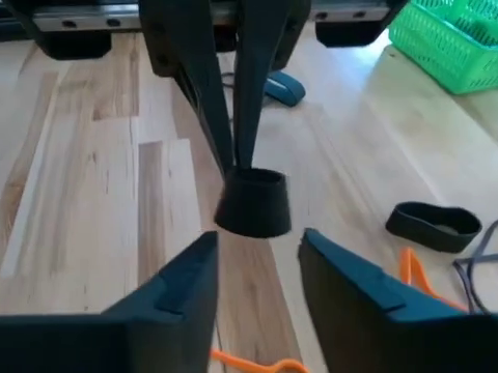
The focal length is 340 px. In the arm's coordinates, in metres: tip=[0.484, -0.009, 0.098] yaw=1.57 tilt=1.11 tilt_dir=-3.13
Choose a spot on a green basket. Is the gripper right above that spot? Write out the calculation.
Green basket: pixel (454, 39)
Where the gripper would land: (253, 348)
Offset right in the picture ~ 0.198 m
Offset up in the picture ~ 0.257 m
Picture right, in the arm's axes = (cos(yaw), sin(yaw)) = (cos(1.57), sin(1.57)) = (0.001, 1.000)
Picture up, in the arm's axes = (-sin(yaw), cos(yaw)) = (-1.000, 0.001)
Move = offset right * picture right + offset up * picture up = 0.198 * (0.001, 1.000) + 0.257 * (-1.000, 0.001) = (-0.257, 0.198) m
Goal = tip + move = (0.484, -0.009) + (-0.257, 0.198) = (0.227, 0.189) m
Length of the move = sqrt((-0.257)**2 + 0.198**2) = 0.324 m
Lined up (within 0.02 m)? 0.324 >= 0.02, so no
